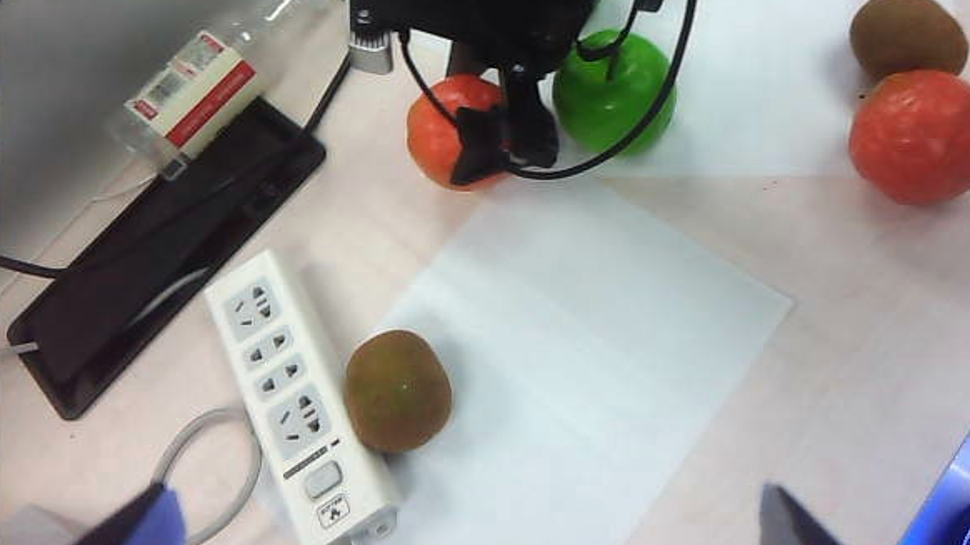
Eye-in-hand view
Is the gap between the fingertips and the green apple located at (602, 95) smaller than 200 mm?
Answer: No.
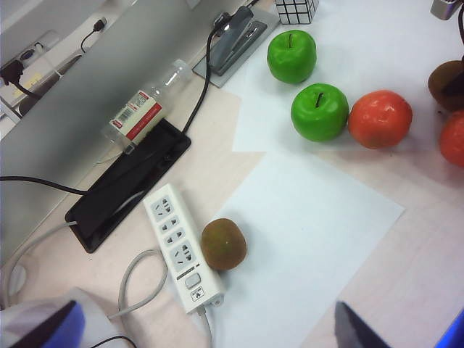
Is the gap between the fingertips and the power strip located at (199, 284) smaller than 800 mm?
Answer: Yes.
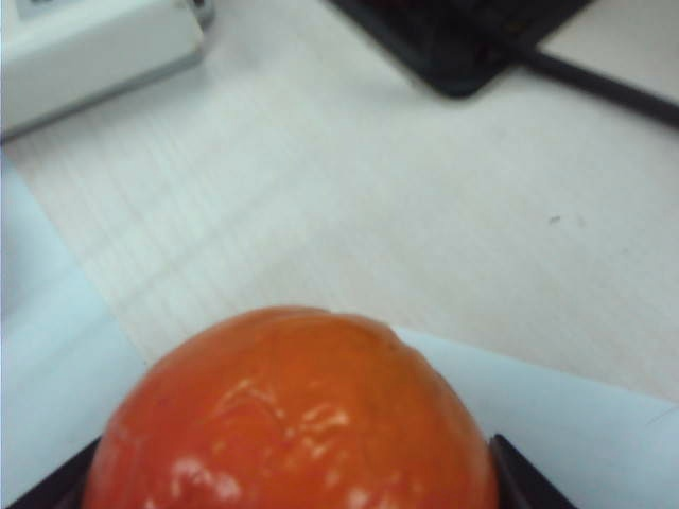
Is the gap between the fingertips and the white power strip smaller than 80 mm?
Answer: No.
